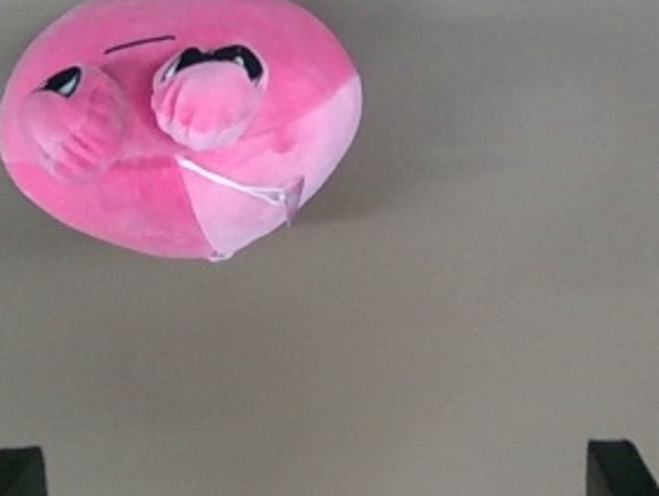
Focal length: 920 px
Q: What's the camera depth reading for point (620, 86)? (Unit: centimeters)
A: 54.3
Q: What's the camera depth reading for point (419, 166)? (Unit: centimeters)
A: 57.0
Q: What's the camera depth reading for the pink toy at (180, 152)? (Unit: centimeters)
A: 42.2
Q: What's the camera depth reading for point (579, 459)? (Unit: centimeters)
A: 64.1
